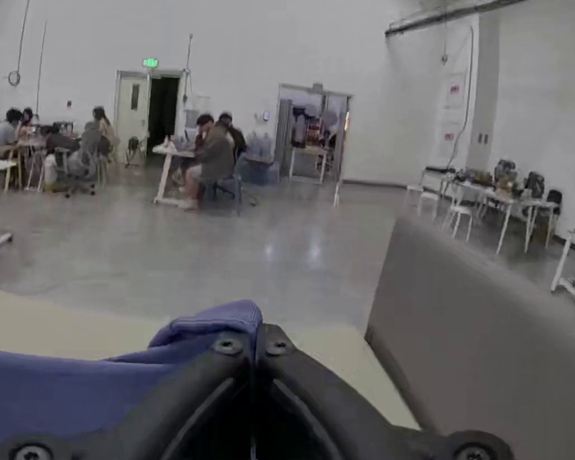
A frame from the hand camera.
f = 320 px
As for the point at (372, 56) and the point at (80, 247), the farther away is the point at (372, 56).
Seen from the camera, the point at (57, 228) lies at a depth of 2.8 m.
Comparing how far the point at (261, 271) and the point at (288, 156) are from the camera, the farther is the point at (288, 156).
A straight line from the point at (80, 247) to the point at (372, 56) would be 6.9 m long.
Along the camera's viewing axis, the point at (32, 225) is 2.7 m out.
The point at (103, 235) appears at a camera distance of 2.8 m.
